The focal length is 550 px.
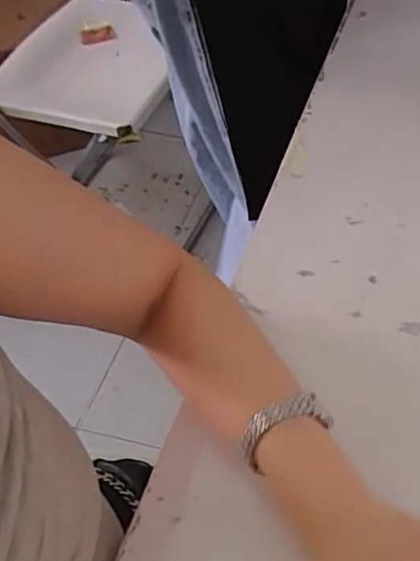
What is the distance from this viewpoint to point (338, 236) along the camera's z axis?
47.0 cm

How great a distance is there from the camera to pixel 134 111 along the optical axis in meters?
1.323

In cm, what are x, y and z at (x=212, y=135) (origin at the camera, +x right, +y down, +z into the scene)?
(1.3, -17.5, 75.3)

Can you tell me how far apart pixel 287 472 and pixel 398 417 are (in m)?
0.113

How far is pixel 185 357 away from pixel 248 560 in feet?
0.433

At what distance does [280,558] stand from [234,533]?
0.034m

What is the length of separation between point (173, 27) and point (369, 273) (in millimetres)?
366

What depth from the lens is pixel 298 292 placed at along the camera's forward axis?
17.58 inches

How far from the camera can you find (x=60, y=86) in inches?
55.77

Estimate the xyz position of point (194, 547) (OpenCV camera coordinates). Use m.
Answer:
(-0.009, 0.168, 0.331)

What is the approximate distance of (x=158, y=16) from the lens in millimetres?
660

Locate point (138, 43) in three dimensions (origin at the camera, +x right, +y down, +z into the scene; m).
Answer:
(-0.115, -0.433, 1.194)

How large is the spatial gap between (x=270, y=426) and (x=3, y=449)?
0.439ft

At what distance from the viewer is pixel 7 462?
251 mm

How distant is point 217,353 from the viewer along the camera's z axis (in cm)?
34.9

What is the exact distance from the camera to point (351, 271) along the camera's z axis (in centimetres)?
44.4

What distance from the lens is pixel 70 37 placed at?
4.439 feet
